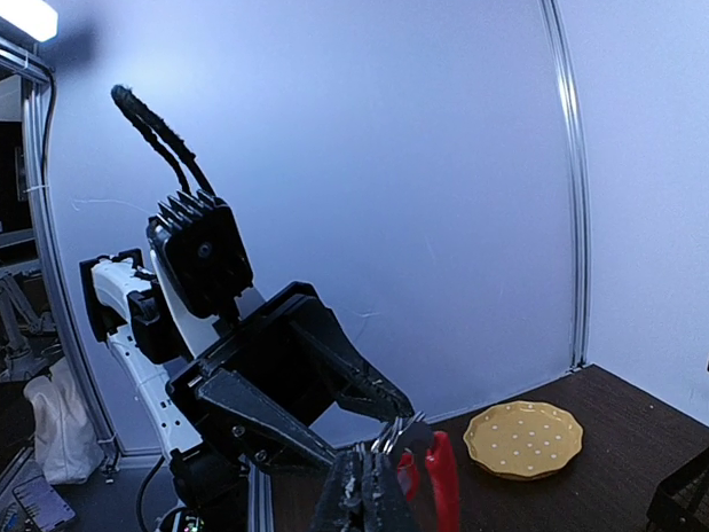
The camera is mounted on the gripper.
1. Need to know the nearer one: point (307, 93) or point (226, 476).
point (226, 476)
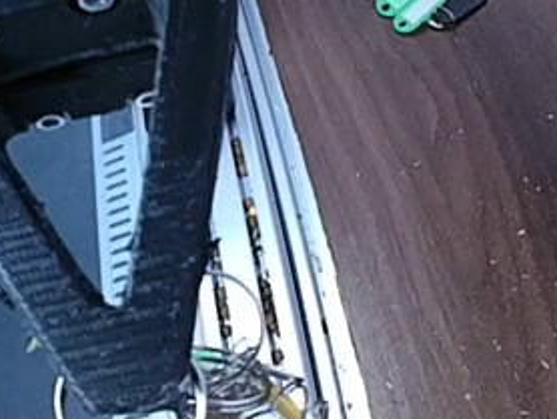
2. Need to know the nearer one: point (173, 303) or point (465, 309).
point (173, 303)
